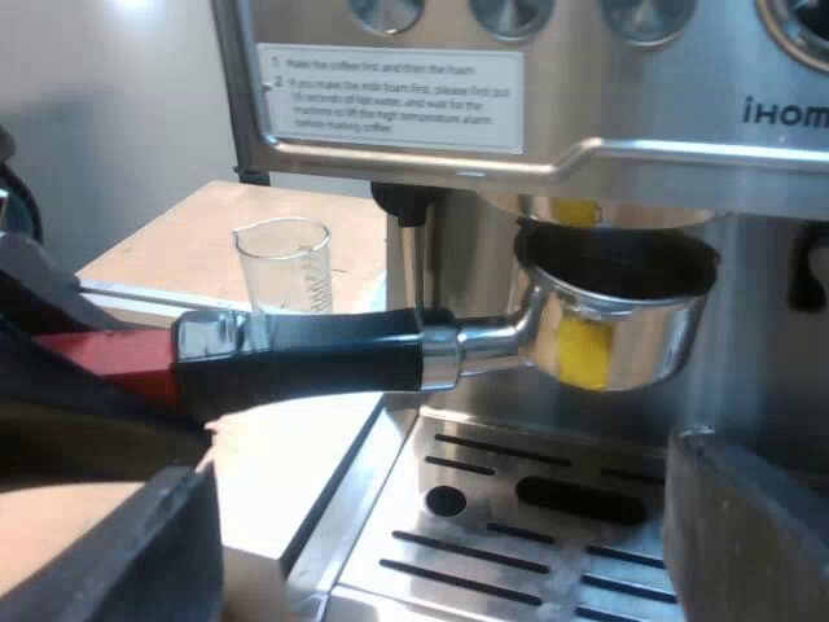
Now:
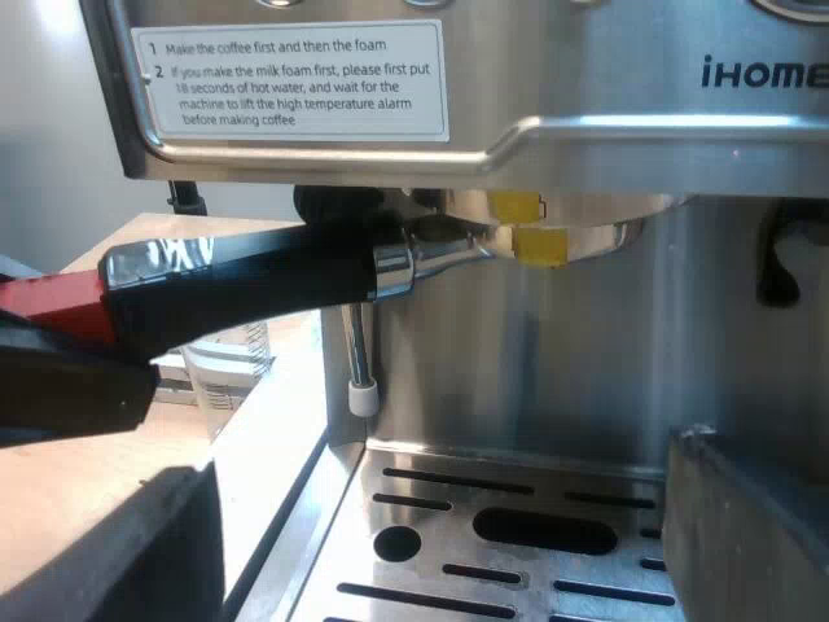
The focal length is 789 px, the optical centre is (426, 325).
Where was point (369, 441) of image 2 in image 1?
[422, 408]
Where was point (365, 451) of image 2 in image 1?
[419, 417]
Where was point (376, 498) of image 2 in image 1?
[427, 460]
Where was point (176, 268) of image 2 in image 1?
moved
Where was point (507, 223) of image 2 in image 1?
[566, 223]
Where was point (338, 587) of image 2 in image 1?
[393, 534]
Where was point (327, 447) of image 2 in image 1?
[383, 412]
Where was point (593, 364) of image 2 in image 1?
hidden
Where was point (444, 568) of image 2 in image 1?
[487, 525]
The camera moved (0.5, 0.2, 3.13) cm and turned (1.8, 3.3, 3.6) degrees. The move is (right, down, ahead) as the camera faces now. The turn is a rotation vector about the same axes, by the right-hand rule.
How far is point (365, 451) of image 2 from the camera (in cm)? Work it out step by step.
Same point in image 1: (419, 417)
Lens distortion: small
With the camera's turn undone = (419, 417) rotated by (-1.8, -3.3, -3.6) degrees = (380, 444)
Parallax in x = 380 − 365 = 15 px
Pixels from centre = 380 − 426 = -46 px
Depth = (focal length × move right − pixels from centre × move ahead) / parallax = (789 × 0.5 − (-46) × 3.13) / 15 = (394.5 − (-143.98)) / 15 = 538.48 / 15 = 35.9 cm
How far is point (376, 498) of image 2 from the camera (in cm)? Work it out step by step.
Same point in image 1: (427, 460)
Lens distortion: small
With the camera's turn undone = (427, 460) rotated by (-1.8, -3.3, -3.6) degrees = (391, 487)
Parallax in x = 391 − 376 = 15 px
Pixels from centre = 391 − 426 = -35 px
Depth = (focal length × move right − pixels from centre × move ahead) / parallax = (789 × 0.5 − (-35) × 3.13) / 15 = (394.5 − (-109.55)) / 15 = 504.05 / 15 = 33.6 cm
